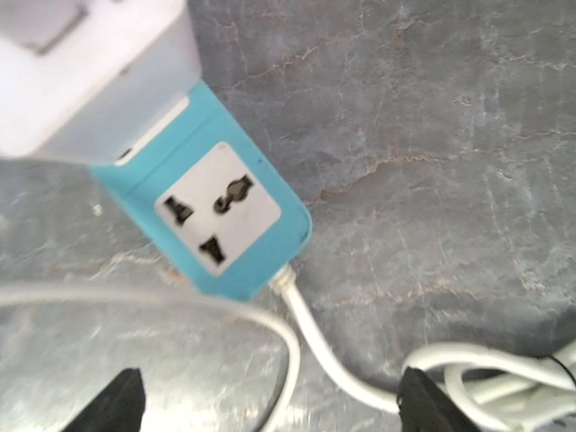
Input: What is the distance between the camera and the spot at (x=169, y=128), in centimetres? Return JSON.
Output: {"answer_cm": 11.5}
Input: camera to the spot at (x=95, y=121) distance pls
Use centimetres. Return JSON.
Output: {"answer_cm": 7.6}
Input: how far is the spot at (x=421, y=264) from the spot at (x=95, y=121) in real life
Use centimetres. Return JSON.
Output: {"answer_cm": 15.4}
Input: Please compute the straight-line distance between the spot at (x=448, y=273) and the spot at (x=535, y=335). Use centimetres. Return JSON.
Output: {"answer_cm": 6.0}
